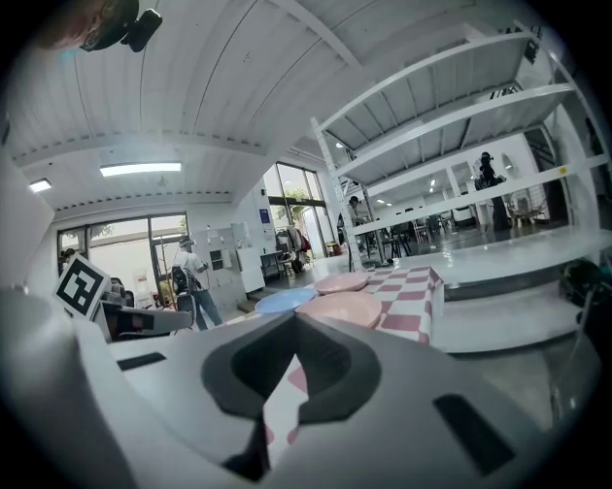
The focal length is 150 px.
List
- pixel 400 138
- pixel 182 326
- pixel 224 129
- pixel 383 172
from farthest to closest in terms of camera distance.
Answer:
1. pixel 224 129
2. pixel 383 172
3. pixel 400 138
4. pixel 182 326

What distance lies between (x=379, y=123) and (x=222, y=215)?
143.77 inches

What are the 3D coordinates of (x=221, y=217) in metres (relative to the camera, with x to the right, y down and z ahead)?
(-2.113, -0.676, 3.342)

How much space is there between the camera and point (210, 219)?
10.327 ft

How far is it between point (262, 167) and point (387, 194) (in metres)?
5.658

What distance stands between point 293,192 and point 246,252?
11.554 feet

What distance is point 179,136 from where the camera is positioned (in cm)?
128.6

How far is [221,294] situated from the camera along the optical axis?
9.027 feet

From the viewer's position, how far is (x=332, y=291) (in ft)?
1.803

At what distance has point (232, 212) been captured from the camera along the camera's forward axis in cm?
355.2

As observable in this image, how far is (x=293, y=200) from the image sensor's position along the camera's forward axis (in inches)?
223.38

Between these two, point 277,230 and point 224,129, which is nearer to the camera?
point 224,129

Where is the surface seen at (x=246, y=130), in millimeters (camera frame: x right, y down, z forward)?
(-872, -1708, 1754)

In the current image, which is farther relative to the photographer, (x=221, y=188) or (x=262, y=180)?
(x=262, y=180)

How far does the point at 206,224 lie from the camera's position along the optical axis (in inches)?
120.95

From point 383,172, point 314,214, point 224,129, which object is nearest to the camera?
point 383,172

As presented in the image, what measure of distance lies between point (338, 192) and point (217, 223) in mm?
3314

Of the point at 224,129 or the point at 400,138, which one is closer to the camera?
the point at 400,138

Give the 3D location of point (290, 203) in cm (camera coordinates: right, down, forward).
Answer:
(-57.7, -159.9, 551.6)

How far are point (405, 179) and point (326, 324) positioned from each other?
23.725 ft

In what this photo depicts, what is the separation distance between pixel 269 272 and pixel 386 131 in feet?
12.442

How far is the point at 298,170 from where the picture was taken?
6295mm

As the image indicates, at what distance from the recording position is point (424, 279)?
0.447 m
